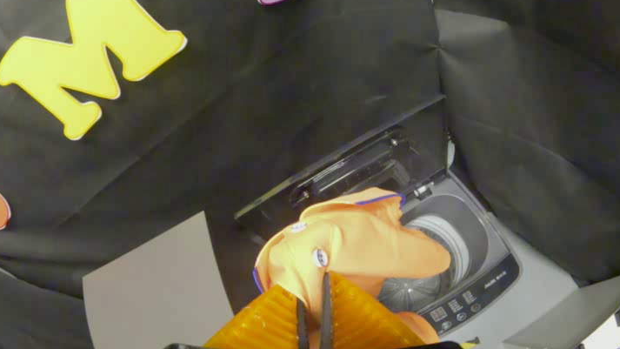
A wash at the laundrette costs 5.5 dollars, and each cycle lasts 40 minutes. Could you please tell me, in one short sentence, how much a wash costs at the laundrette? A wash at the laundrette costs 5.5 dollars.
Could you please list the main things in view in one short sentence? There is a top-loading washing machine, an orange garment, orange gripper fingers, a yellow letter M and black sheeting.
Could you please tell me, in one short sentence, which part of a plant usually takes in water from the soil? The roots usually take in water from the soil.
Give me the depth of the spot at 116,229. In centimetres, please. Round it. approx. 69 centimeters
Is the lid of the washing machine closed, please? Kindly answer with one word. No
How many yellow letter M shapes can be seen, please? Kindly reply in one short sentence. There is one yellow letter M.
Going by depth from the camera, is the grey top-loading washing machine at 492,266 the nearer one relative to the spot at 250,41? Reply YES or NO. YES
